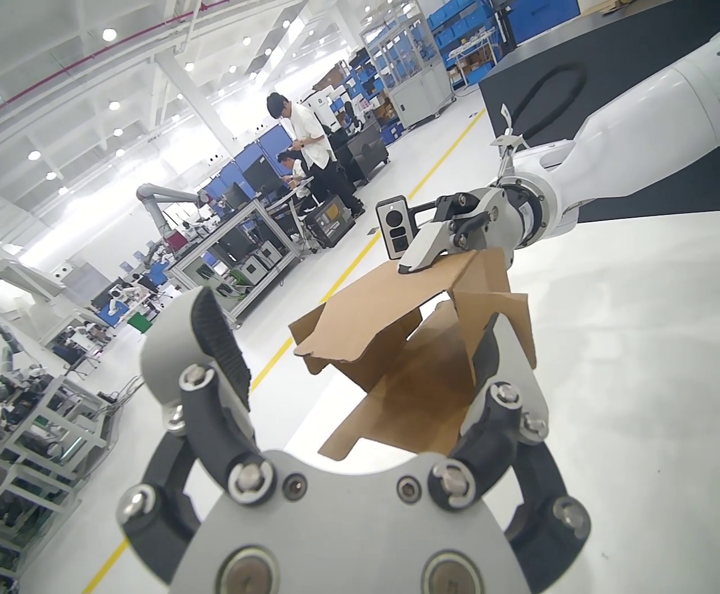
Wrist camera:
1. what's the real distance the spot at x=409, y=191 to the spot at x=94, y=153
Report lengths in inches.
~297.4 inches.
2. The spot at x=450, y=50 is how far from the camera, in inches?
~209.3 inches.
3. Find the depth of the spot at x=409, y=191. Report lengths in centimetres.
~304.8 centimetres.
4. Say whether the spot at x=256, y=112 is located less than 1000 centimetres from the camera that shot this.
Yes.
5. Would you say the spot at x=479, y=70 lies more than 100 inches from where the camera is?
Yes.
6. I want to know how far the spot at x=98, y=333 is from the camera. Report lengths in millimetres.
~6020 millimetres.
